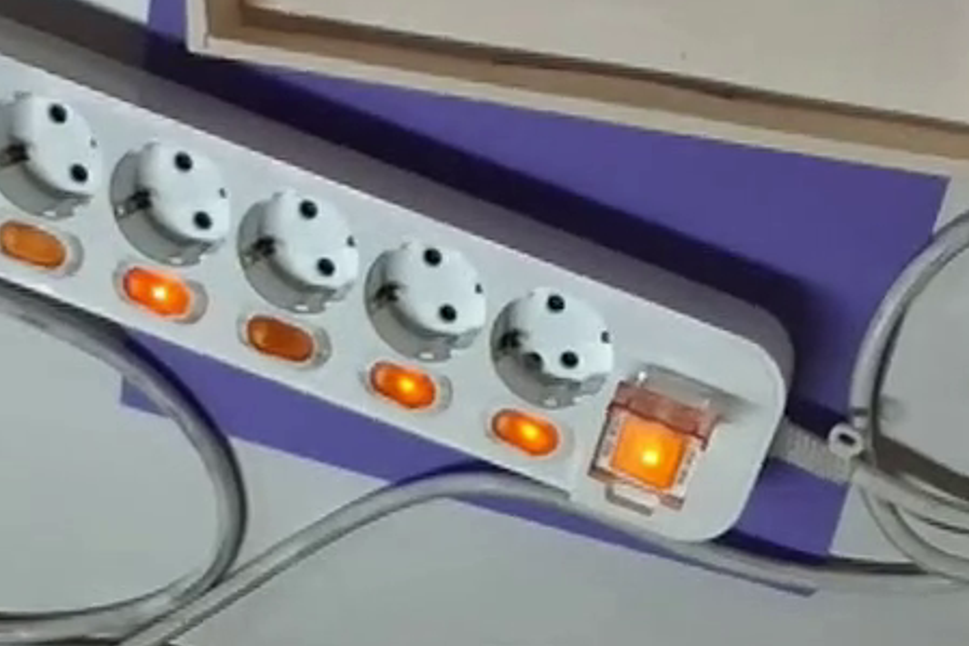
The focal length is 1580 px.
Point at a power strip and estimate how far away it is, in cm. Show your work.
Pixel: (29, 158)
Edge pixels: (257, 373), (344, 150)
Apparent size = √((344 − 257)² + (373 − 150)²) = 239 px
Physical size ≈ 7.8 cm
Depth = focal length × physical size ÷ apparent size = 1580 × 7.8 ÷ 239 = 51.6 cm
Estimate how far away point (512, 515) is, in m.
0.566
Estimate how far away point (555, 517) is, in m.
0.563
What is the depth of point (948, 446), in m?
0.533
